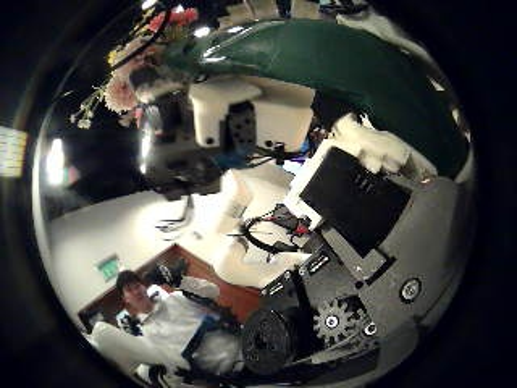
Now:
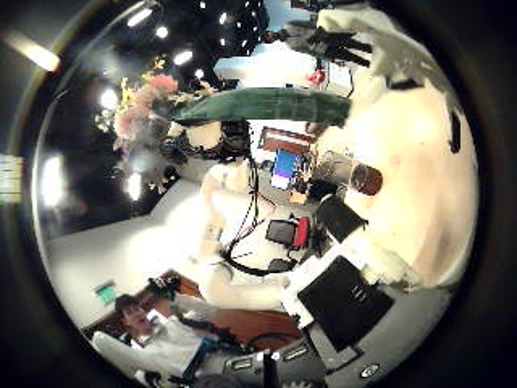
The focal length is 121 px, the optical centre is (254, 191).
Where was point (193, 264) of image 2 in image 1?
[201, 240]
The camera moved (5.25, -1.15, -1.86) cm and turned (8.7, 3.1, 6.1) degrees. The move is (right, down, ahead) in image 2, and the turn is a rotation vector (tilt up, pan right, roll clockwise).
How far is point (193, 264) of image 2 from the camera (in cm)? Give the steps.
In image 1: (201, 240)
Lens distortion: too large to triangulate
Estimated depth ≈ 142.7 cm
